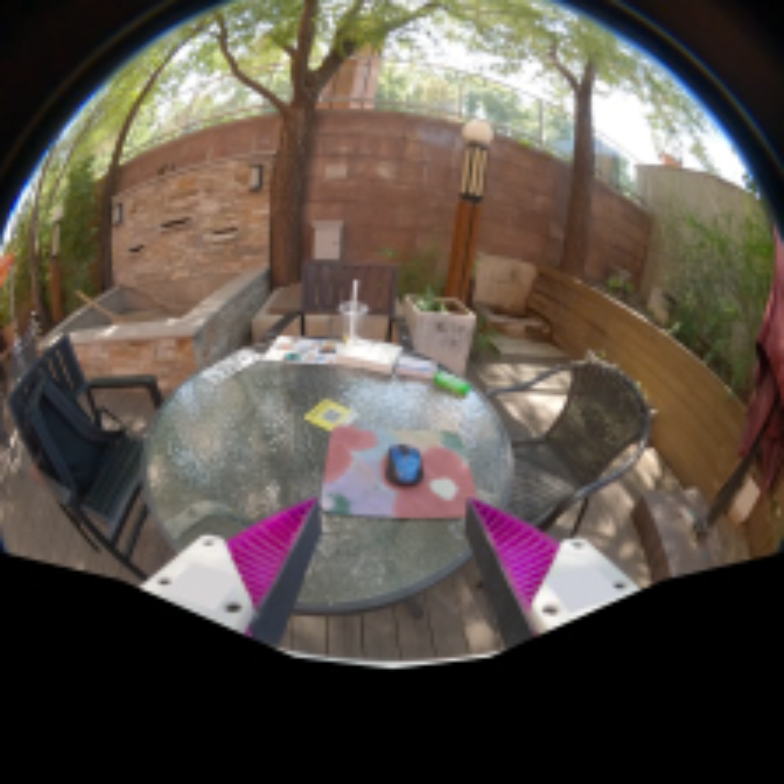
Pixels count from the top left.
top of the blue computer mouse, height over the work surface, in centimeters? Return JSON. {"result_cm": 3.9}
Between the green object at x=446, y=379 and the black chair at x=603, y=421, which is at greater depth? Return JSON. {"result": "black chair"}
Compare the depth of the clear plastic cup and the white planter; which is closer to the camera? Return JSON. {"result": "clear plastic cup"}
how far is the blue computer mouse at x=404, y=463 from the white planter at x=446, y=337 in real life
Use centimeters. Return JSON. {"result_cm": 169.6}
